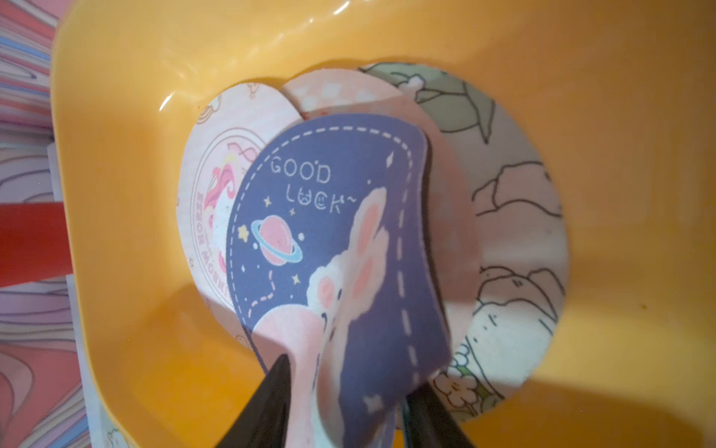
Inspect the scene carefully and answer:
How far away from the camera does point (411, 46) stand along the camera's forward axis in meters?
0.115

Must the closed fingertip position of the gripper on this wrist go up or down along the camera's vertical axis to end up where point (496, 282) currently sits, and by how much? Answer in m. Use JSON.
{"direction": "up", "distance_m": 0.028}

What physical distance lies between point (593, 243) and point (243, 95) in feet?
0.646

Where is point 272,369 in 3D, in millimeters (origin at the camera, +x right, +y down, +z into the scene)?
(-25, 45, 83)

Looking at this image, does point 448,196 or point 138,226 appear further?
point 138,226

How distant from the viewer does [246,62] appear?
169 mm

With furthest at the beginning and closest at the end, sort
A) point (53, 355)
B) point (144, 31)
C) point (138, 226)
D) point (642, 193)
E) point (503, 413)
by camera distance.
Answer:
point (53, 355) → point (138, 226) → point (144, 31) → point (503, 413) → point (642, 193)

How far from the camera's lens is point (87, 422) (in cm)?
53.0

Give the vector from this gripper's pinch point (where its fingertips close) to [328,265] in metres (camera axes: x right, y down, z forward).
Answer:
(-0.011, -0.031, 0.034)

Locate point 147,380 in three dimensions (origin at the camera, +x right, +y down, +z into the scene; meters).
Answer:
(-0.160, 0.116, 0.198)

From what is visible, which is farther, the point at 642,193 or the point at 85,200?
the point at 85,200

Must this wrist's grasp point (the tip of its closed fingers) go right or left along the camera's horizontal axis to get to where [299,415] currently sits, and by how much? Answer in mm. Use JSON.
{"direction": "left", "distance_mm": 22}

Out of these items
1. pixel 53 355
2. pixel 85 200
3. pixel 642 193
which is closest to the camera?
pixel 642 193

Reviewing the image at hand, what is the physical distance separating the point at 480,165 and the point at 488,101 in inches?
0.94

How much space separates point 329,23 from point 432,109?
0.247ft

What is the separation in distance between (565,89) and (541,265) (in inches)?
2.38

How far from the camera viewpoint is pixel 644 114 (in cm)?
8.0

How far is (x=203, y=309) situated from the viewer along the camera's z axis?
232mm

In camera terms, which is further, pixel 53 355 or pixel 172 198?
pixel 53 355

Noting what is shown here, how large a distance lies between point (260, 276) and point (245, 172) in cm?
6.5

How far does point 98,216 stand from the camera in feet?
0.653

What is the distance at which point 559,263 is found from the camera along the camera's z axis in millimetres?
95

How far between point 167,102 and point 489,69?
0.247m

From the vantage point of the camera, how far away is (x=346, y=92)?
0.125 meters

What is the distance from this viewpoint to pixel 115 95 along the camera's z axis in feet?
0.645

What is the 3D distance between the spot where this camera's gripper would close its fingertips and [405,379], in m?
0.034

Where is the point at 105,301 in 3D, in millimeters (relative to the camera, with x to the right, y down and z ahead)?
(-197, 58, 202)
